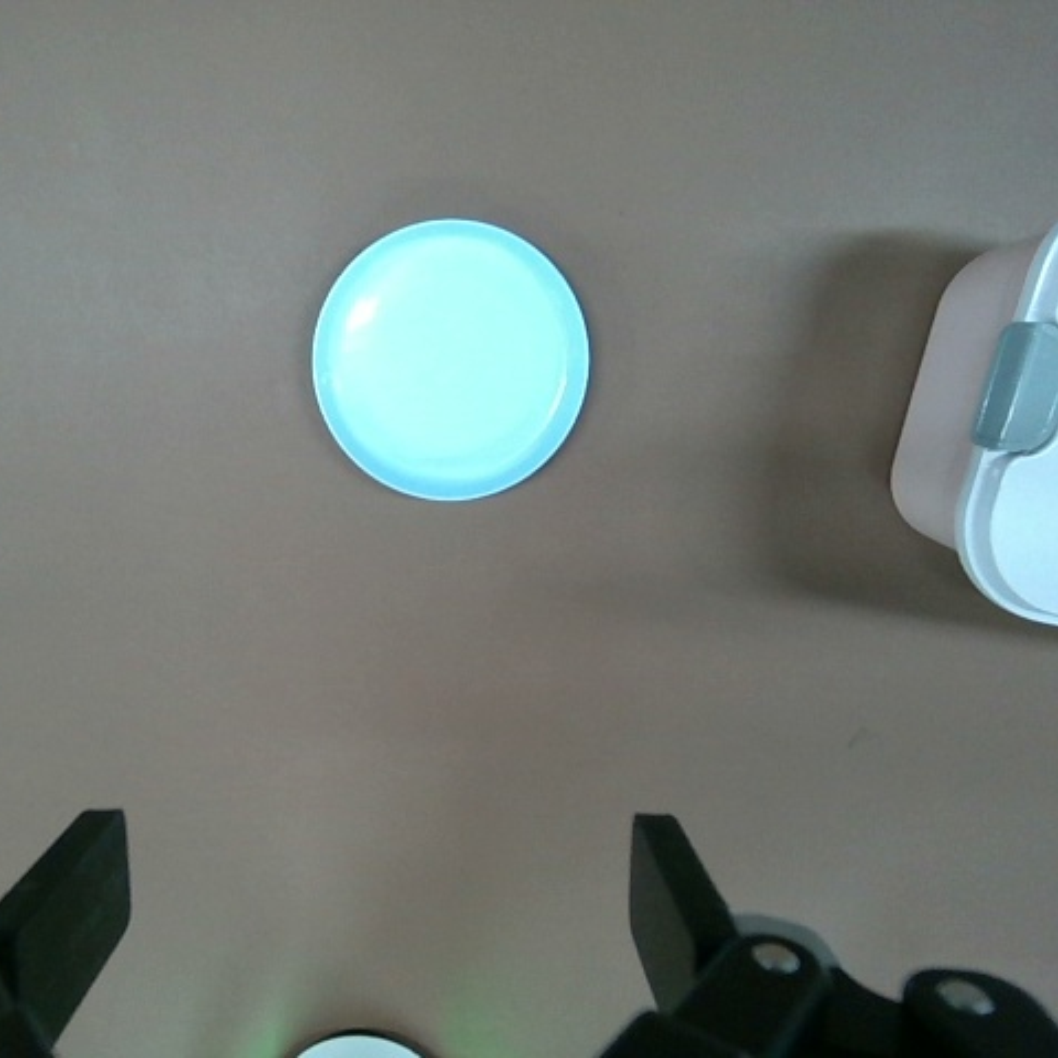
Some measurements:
[request] check: width of the plate @ (452, 331) < 0.28 m? (Y/N)
[reply] Y.
